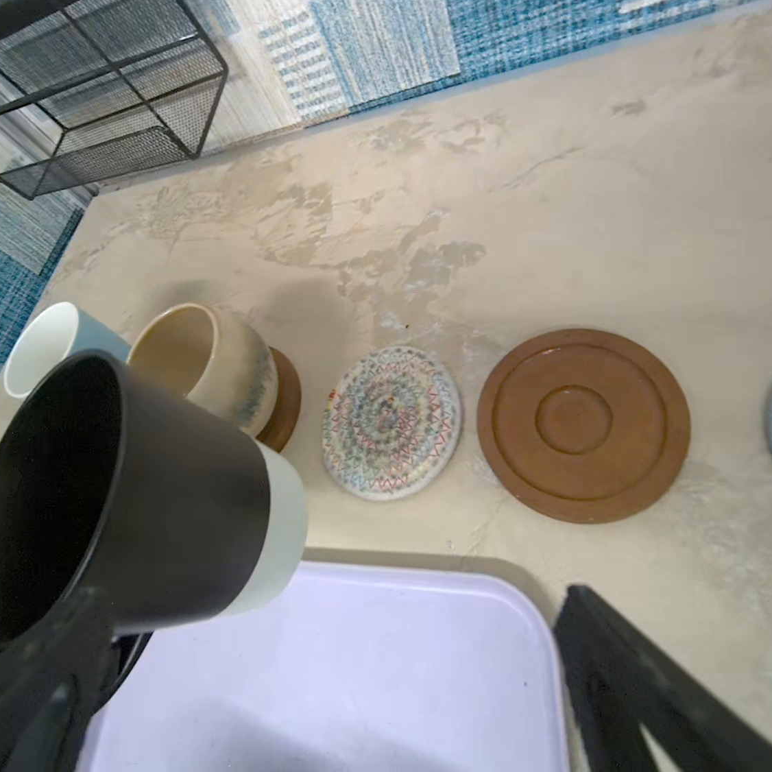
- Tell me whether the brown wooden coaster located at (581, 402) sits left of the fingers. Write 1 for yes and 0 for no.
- 0
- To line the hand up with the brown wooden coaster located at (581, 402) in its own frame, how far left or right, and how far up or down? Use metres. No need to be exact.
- You'd move 0.15 m right and 0.06 m down.
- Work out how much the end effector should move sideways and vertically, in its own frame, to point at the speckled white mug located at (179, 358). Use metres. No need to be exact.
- It's 0.12 m left and 0.08 m down in the gripper's frame.
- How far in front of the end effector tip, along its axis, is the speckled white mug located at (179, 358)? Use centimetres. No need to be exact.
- The speckled white mug located at (179, 358): 26 cm.
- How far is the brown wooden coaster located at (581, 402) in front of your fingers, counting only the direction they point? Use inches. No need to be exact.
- Around 7 in forward.
